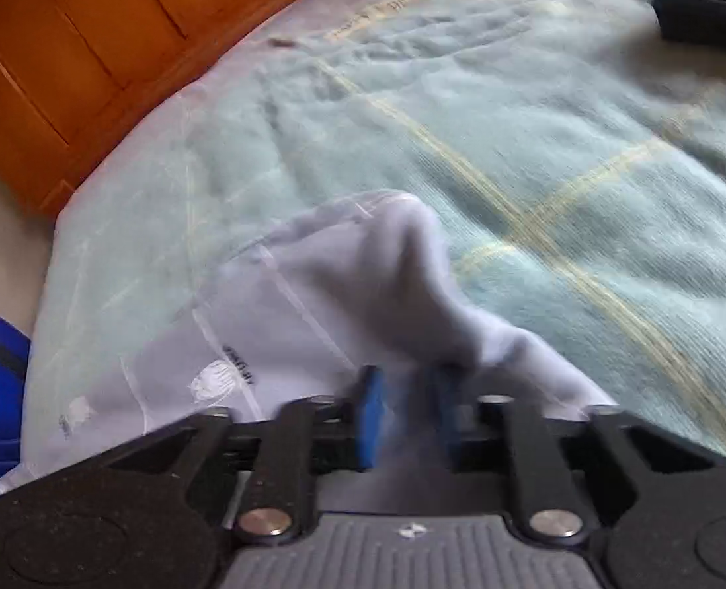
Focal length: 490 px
- Looking at this photo, what's the depth of the spot at pixel (560, 550)? Spell it out.
- Five centimetres
- How far is the spot at pixel (153, 184) from me, looking through this camera? Spell it out.
- Forty-six centimetres
- Is it more than 12 centimetres from the camera to the spot at pixel (678, 522)? Answer yes or no.
- No
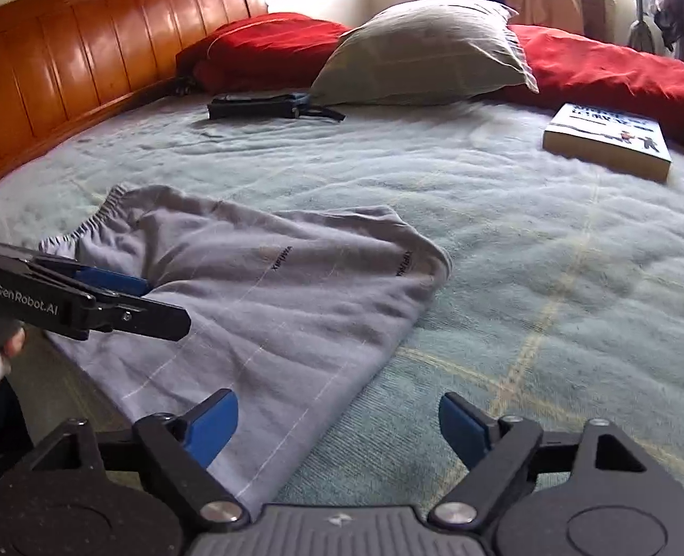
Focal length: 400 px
- Looking at this photo, what's the depth of the spot at pixel (249, 435)? Spell it out.
- Seventeen centimetres
- How far is the spot at pixel (157, 466) from me, looking through this camera? Spell it out.
- Seven centimetres
- Is it more than 61 centimetres from the camera to the spot at pixel (148, 105)? Answer yes or no.
- Yes
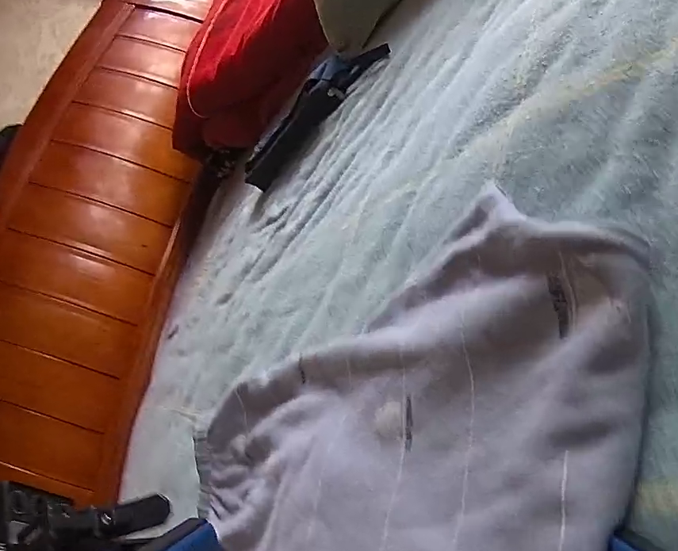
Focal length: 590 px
- Looking at this photo, what's the depth of the spot at pixel (462, 268)? Spell it out.
- Twenty-one centimetres
- How far is the spot at pixel (633, 98) from me, looking through this camera? Spell it out.
- Eighteen centimetres
- Is it more than 220 centimetres from the camera to the spot at pixel (27, 474)? Answer yes or no.
- No
